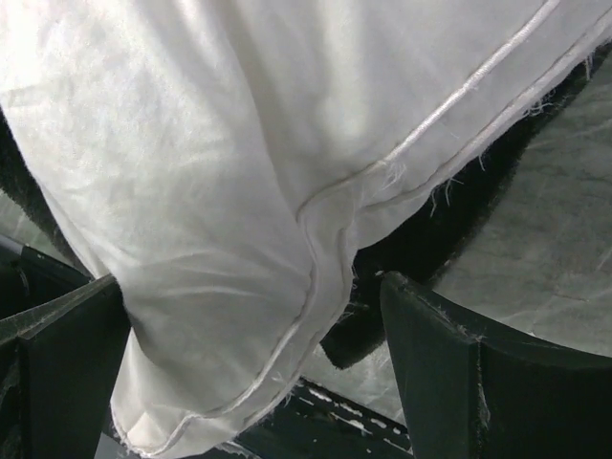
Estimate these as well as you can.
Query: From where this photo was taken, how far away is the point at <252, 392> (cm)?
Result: 12.8 cm.
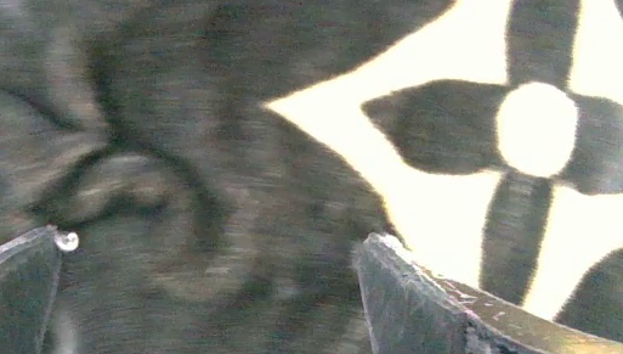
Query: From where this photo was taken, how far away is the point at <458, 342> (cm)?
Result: 9.0 cm.
